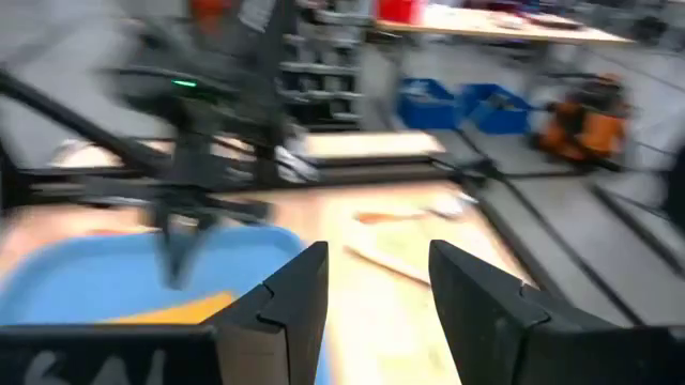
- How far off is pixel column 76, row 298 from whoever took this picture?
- around 39.3 centimetres
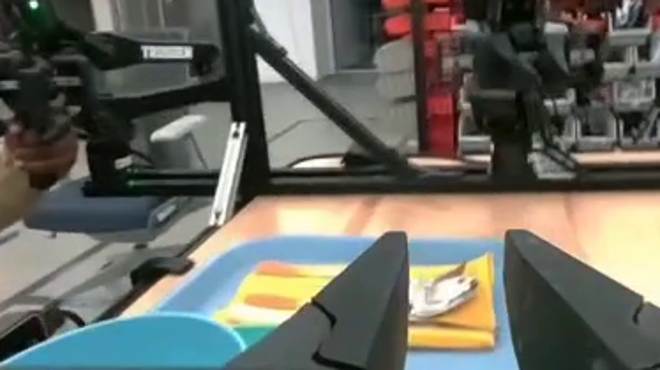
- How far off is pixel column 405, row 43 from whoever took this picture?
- around 274.1 centimetres
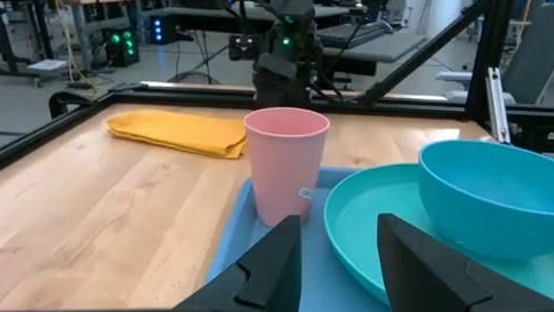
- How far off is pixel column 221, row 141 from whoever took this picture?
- around 58.0 centimetres
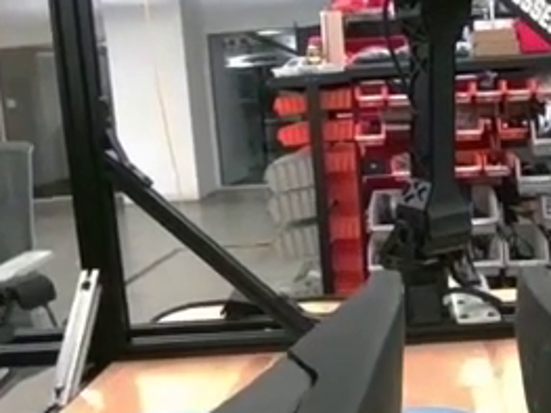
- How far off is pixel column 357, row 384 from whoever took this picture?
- around 6.8 centimetres
